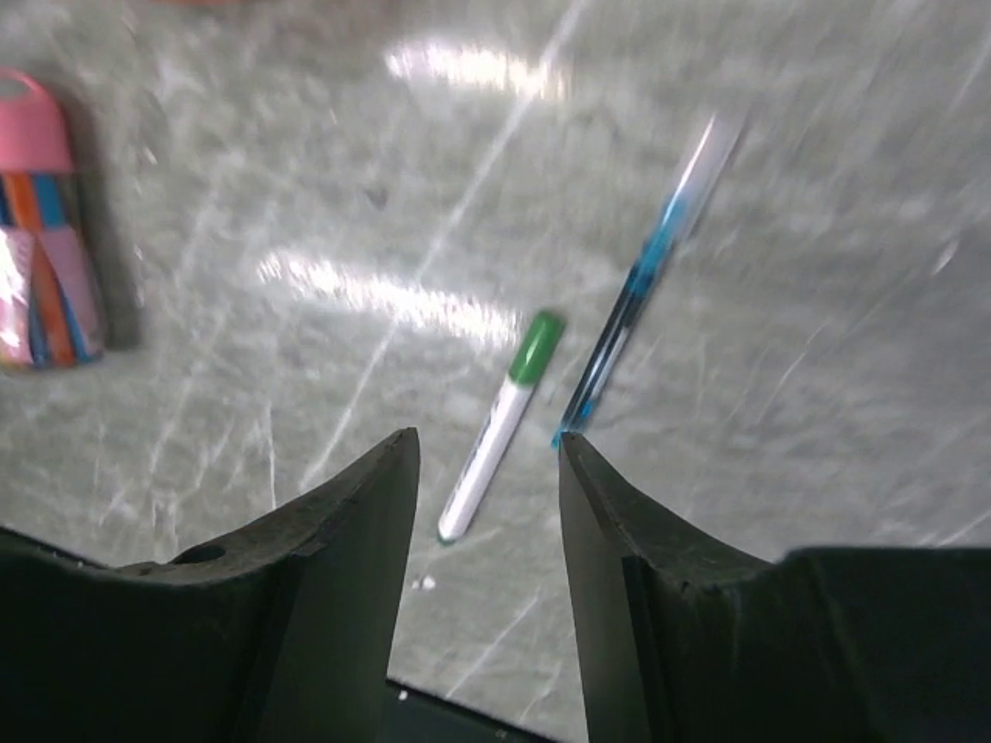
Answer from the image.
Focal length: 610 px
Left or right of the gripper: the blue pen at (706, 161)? Right, judging by the image.
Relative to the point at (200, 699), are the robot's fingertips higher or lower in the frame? In the frame, the robot's fingertips appear higher than the point at (200, 699).
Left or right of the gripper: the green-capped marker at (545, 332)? Right, judging by the image.
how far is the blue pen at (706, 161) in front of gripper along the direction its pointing Roughly 11.4 cm.
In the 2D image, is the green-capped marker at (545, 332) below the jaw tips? No.
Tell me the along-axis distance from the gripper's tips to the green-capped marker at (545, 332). That'd be 8.9 cm.
